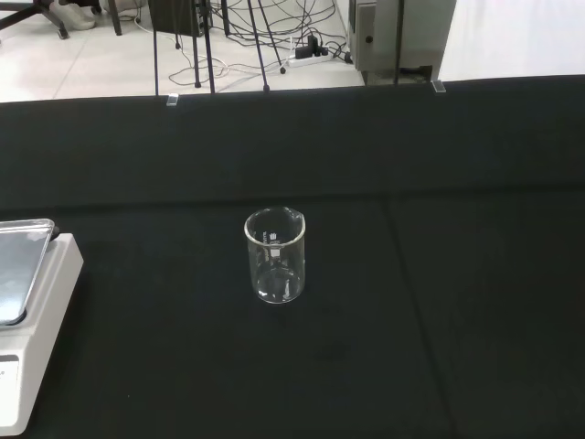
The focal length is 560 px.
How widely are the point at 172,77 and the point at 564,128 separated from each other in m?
2.083

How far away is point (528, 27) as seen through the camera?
1.434 m

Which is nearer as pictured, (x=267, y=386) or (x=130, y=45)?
(x=267, y=386)

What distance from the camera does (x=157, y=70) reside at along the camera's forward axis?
2.725 meters

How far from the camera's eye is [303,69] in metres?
2.698

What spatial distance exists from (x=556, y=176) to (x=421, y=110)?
0.857ft

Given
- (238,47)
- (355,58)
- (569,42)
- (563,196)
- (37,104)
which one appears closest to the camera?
(563,196)

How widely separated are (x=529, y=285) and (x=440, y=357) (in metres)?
0.166

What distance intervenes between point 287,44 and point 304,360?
2.537 m

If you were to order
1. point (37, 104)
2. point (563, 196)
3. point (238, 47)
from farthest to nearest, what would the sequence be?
point (238, 47) → point (37, 104) → point (563, 196)

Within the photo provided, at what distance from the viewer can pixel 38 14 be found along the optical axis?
3.260m

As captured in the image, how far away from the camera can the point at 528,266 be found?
2.331ft

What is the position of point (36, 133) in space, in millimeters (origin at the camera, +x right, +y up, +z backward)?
(-432, 146, -940)

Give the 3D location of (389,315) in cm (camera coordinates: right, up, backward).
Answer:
(11.0, -11.1, -64.8)

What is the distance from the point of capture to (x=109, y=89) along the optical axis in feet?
8.554

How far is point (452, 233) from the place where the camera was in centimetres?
75.7

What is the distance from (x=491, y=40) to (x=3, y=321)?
4.960 feet

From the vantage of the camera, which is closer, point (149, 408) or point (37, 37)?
point (149, 408)

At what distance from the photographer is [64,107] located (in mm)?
1004

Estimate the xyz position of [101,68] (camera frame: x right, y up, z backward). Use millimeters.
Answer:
(-950, 751, -2771)

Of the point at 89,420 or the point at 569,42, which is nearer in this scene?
the point at 89,420

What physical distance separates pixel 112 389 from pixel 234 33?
8.939 feet

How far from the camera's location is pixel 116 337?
622 millimetres
